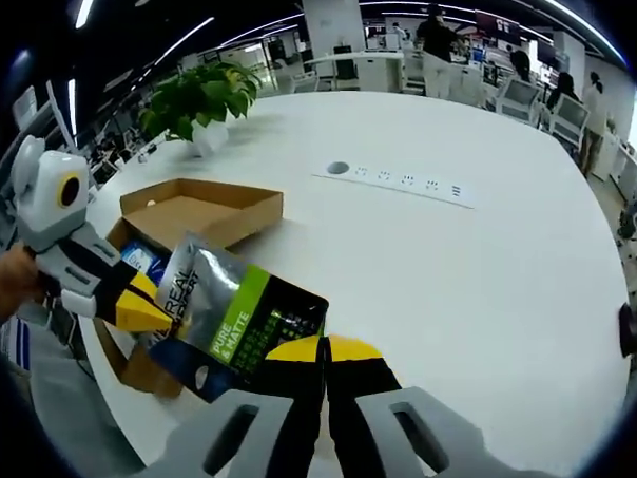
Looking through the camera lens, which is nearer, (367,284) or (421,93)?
(367,284)

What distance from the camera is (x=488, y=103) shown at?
1.442m

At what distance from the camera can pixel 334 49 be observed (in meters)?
3.610

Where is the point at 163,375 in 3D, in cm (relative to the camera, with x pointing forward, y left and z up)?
(16.1, 16.7, -14.5)

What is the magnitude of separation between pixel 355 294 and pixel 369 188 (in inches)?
7.20

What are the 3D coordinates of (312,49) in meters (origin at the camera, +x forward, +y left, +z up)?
(3.743, 0.167, 4.382)

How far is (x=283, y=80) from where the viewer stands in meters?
4.096

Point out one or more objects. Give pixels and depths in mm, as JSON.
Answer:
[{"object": "soft pouch", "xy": [233, 327], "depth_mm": 143}, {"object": "shoe box", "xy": [201, 211], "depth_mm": 337}, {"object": "white table", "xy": [460, 274], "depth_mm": 221}]

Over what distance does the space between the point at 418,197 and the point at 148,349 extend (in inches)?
14.83

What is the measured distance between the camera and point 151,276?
244mm

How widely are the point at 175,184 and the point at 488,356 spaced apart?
60.3 cm

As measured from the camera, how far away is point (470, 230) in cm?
25.4

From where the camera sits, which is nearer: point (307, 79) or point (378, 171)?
point (378, 171)

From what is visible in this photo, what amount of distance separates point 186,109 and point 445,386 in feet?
2.397

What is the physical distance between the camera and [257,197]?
321 millimetres

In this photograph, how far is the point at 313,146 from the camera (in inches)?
18.55

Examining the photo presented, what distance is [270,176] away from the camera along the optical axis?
0.419 m

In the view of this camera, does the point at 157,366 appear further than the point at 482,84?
No
